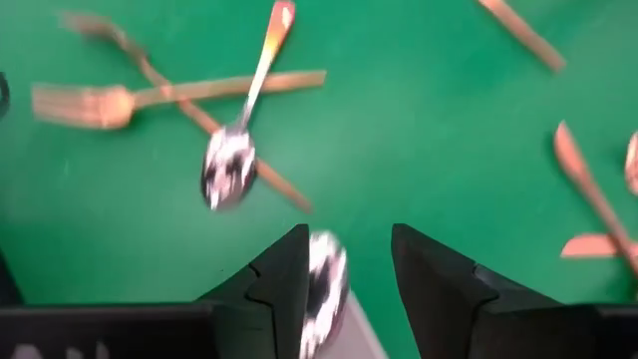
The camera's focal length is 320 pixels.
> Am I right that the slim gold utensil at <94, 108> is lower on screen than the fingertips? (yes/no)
No.
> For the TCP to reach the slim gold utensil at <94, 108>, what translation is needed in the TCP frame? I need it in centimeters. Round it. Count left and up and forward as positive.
(17, 3, 13)
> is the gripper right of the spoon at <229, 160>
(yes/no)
Yes.
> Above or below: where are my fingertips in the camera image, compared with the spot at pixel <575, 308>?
Above.
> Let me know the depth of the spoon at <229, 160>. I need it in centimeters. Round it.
23
